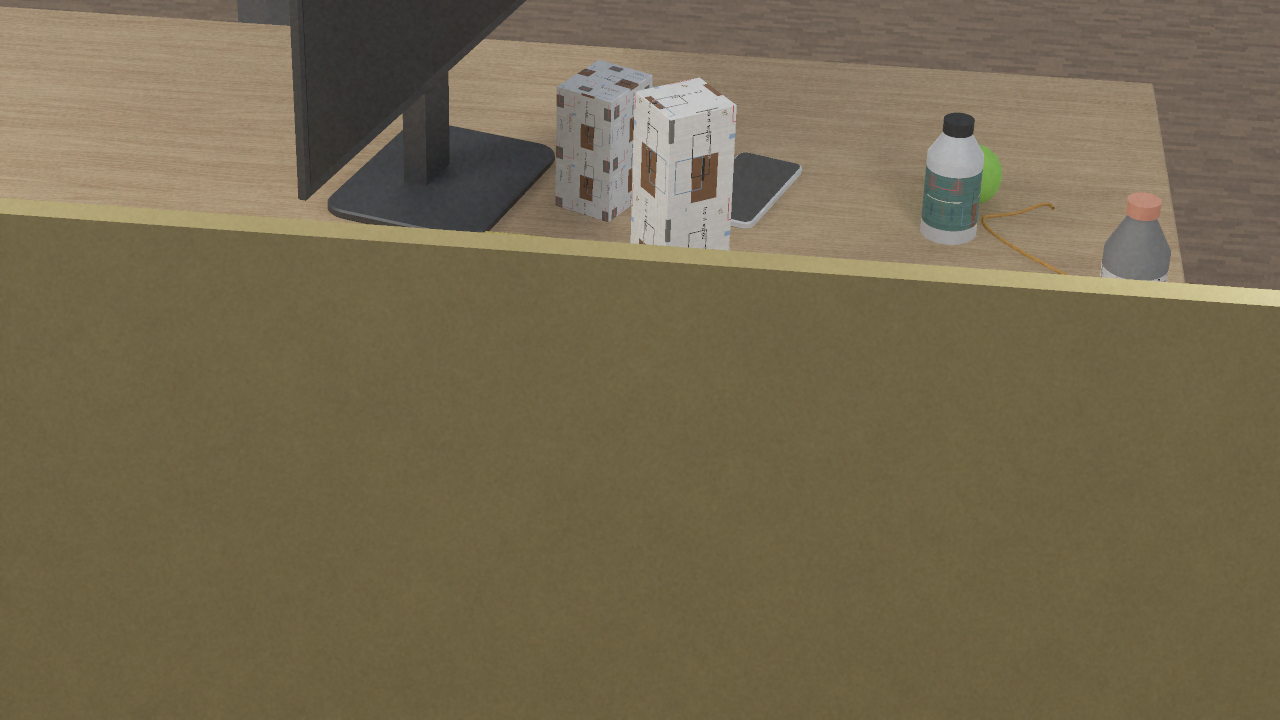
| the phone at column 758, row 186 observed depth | 8.6 ft |
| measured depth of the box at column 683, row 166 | 7.6 ft |
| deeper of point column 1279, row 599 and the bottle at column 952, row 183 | The bottle at column 952, row 183 |
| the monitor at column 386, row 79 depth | 8.0 ft |
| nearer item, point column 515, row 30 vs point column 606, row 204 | Point column 606, row 204 |
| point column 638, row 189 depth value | 7.7 ft |
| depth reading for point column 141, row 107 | 9.0 ft |
